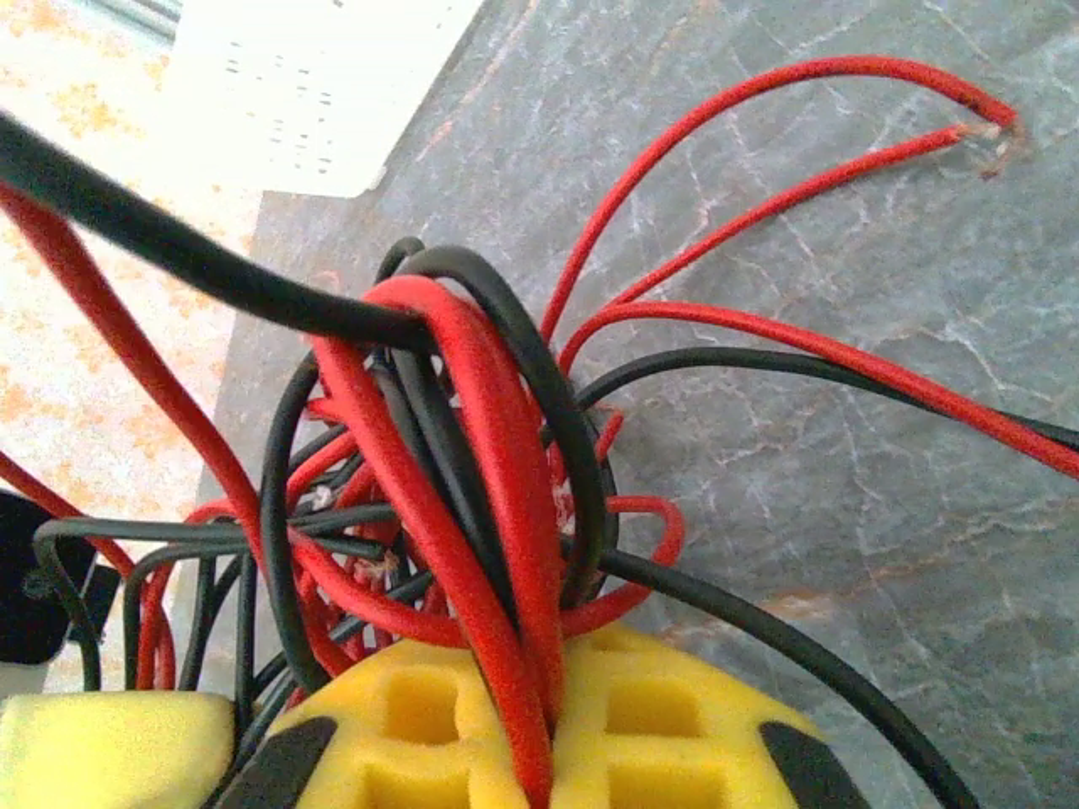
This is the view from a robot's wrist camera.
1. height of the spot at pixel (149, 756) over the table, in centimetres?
Its height is 9.2 centimetres.
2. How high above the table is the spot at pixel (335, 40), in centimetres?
It's 5.8 centimetres up.
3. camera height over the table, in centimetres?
The camera is at 11.9 centimetres.
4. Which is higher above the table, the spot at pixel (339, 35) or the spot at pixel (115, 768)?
It's the spot at pixel (115, 768).
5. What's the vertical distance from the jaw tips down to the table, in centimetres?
I'd estimate 5.6 centimetres.
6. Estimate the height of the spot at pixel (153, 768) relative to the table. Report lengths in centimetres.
Its height is 9.1 centimetres.
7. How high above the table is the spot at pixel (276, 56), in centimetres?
It's 7.7 centimetres up.
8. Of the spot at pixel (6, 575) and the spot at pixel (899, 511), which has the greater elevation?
The spot at pixel (6, 575) is higher.
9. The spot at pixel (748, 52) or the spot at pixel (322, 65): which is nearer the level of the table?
It's the spot at pixel (748, 52).
